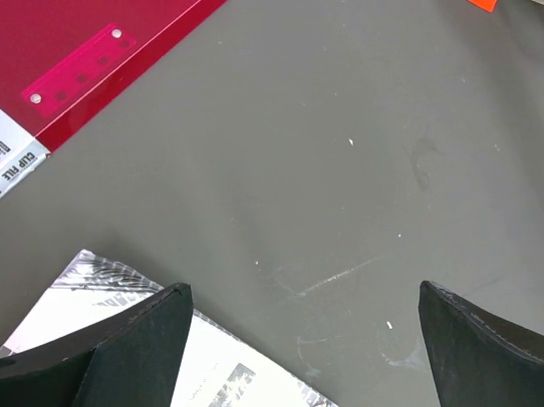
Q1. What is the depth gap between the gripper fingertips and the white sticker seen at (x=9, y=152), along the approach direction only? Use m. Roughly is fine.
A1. 0.16 metres

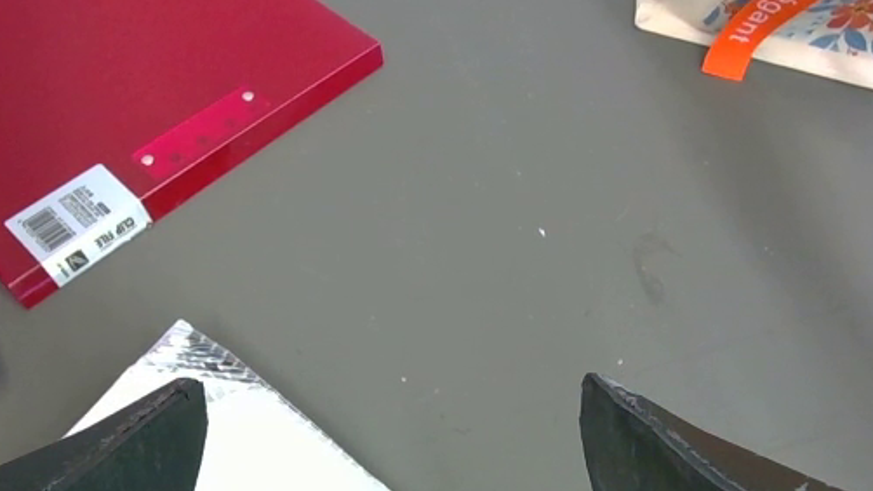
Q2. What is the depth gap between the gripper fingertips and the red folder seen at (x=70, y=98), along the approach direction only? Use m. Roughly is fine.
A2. 0.32 metres

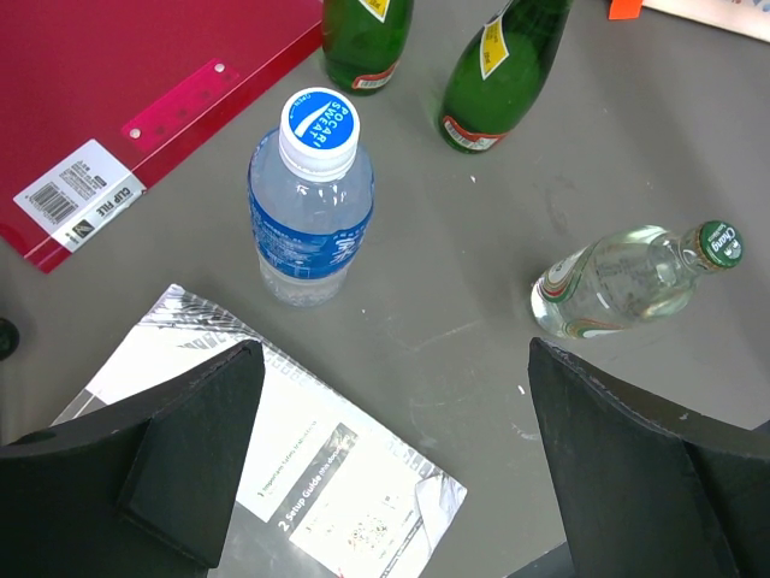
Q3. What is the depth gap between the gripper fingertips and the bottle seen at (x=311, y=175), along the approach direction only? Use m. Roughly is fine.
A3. 0.07 metres

